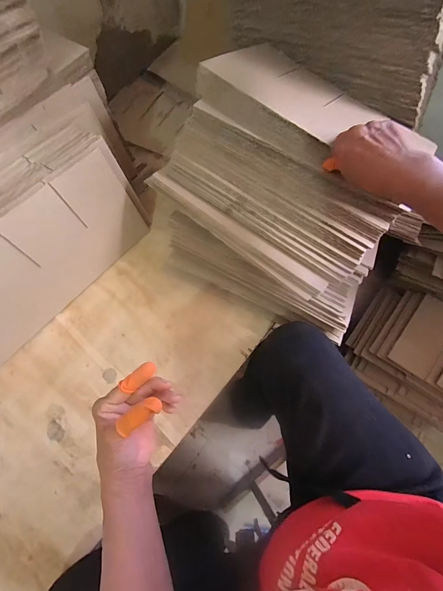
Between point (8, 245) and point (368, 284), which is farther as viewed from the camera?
point (368, 284)

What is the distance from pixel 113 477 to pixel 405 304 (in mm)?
734

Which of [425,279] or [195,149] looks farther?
[425,279]

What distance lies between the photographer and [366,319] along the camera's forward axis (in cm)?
74.1

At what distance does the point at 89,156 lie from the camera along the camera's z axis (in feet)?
1.539

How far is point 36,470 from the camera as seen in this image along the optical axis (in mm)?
463

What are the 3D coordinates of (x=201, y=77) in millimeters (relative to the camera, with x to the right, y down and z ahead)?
(-31, -339, 427)

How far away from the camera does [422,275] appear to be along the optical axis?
62.3 centimetres

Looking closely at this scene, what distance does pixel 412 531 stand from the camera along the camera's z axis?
8.20 inches

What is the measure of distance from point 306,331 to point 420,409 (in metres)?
0.526

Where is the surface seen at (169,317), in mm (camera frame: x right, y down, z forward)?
(-107, 44, 563)

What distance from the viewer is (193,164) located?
0.476 m

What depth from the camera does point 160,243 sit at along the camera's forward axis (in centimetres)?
62.0

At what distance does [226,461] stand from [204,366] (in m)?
0.408

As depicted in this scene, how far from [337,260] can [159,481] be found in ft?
2.365

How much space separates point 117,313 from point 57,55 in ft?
1.485

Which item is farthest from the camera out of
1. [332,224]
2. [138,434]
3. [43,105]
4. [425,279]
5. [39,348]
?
[425,279]

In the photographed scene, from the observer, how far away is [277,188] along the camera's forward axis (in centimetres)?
44.4

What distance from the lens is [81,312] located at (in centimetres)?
57.2

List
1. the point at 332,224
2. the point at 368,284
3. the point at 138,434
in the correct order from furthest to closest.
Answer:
the point at 368,284, the point at 332,224, the point at 138,434

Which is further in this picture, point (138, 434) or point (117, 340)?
point (117, 340)

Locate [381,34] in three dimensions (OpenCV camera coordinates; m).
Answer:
(0.240, -0.392, 0.413)

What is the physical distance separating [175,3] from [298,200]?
2.337 feet
